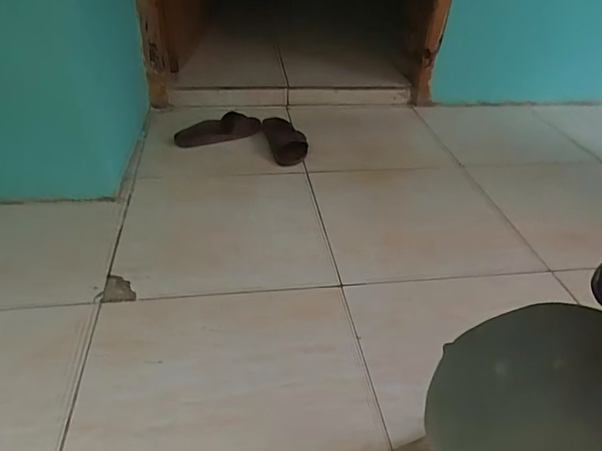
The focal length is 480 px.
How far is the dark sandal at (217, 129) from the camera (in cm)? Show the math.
Edges: (173, 140), (261, 121)
True size: about 23.4 cm
Size in pixels = sqrt((261 - 173)^2 + (140 - 121)^2) = 90 px
Distance = focal length * true size / size in pixels = 480 * 23.4 / 90 = 124.8 cm
